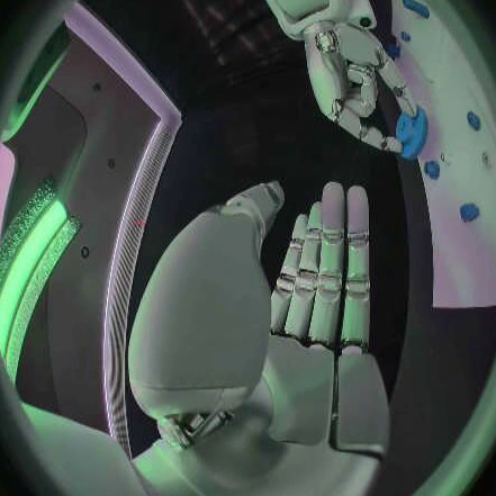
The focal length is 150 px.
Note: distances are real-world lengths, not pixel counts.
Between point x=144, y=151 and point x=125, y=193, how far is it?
~14.2 inches
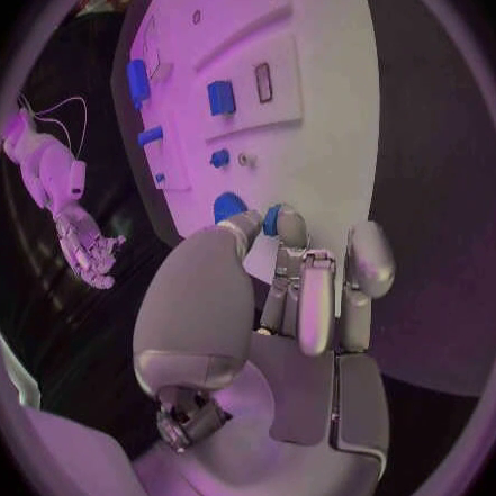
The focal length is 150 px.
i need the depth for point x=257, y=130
~4.6 inches
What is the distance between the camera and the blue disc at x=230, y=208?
~6.8 inches
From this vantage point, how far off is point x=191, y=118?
~6.1 inches
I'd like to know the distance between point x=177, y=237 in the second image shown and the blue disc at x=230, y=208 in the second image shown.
~12.6 inches
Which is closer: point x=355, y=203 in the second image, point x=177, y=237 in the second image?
Point x=355, y=203 in the second image
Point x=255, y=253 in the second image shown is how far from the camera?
~8.2 inches
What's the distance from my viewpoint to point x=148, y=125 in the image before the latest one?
~40.9 inches
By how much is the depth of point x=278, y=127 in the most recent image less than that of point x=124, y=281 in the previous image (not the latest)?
29.4 inches
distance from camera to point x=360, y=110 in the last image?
~2.5 inches
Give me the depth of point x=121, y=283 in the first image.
~33.0 inches
